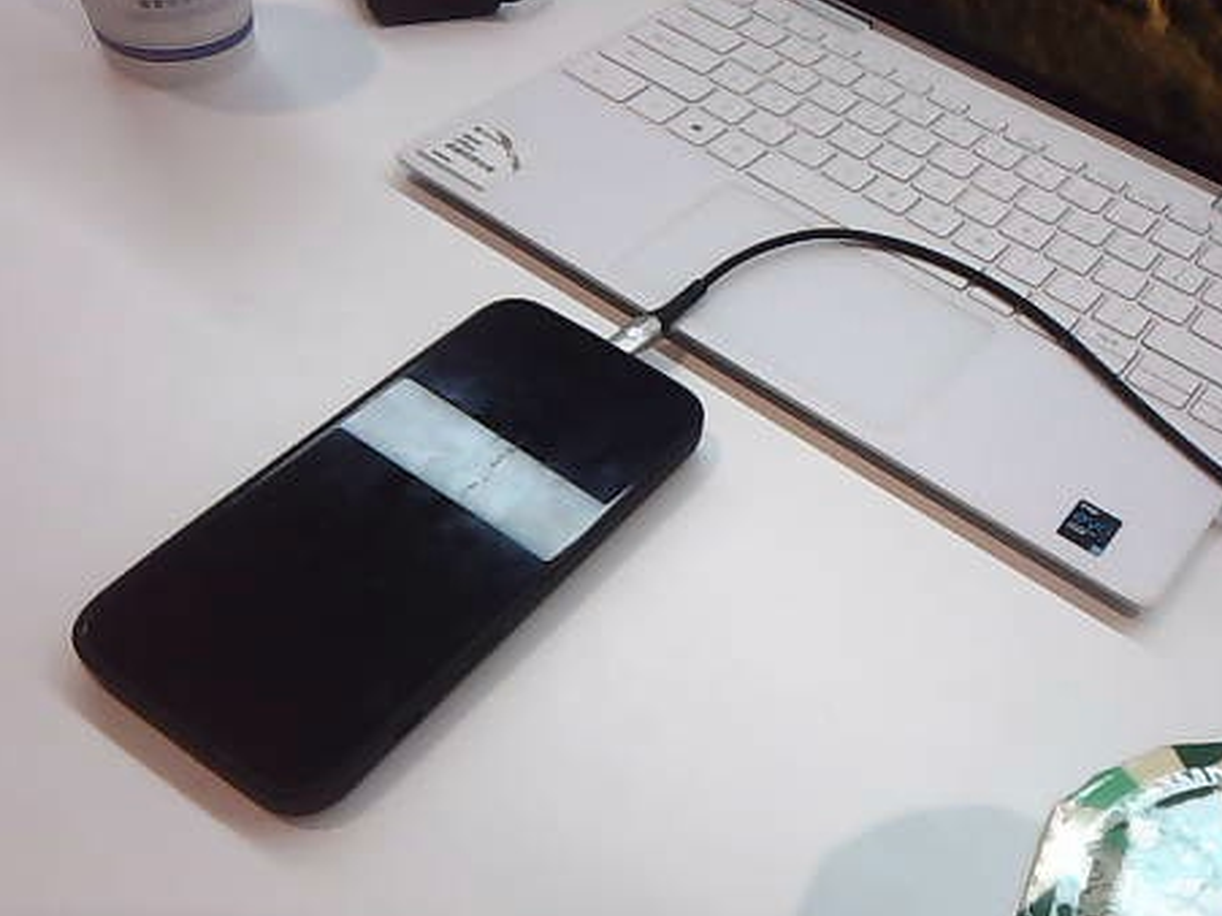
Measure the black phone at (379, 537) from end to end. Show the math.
Actual size ≈ 16.3 cm
Endpoints: (174, 740), (588, 333)
Size in pixels = √((588 − 174)² + (740 − 333)²) = 581 px
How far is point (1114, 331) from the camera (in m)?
0.422
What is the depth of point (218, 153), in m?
0.428
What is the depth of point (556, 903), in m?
0.279
